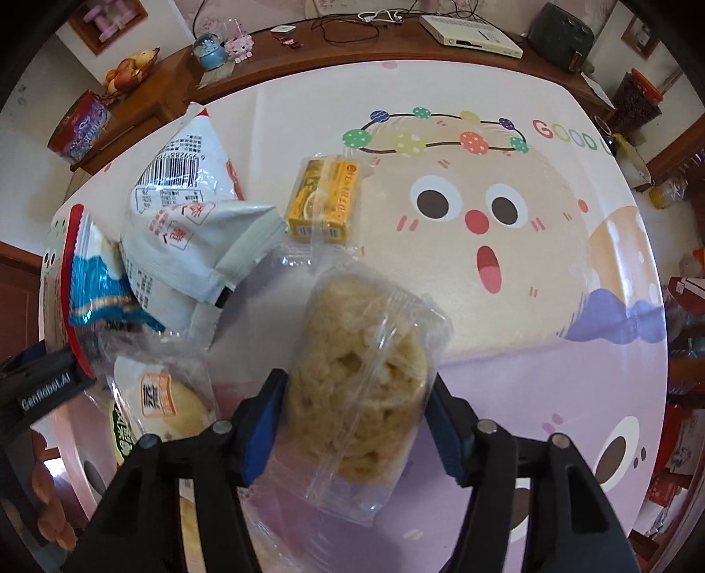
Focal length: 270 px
[INFO] the spot at pixel (402, 174) distance from viewpoint: 13.8 cm
[INFO] measured distance the spot at pixel (326, 321) to the glossy cartoon cloth at pixel (550, 375): 12.7 cm
[INFO] line length the spot at pixel (291, 139) to the spot at pixel (352, 492): 20.0 cm
[INFO] the glossy cartoon cloth at pixel (550, 375) distance from viewpoint: 11.9 cm
[INFO] distance the spot at pixel (465, 491) to the spot at pixel (290, 515): 10.1 cm
[INFO] further back: the spot at pixel (321, 128) or the spot at pixel (326, 321): the spot at pixel (321, 128)
[INFO] the spot at pixel (402, 174) distance from the spot at pixel (321, 128): 6.3 cm
[INFO] range to the spot at pixel (291, 139): 14.6 cm
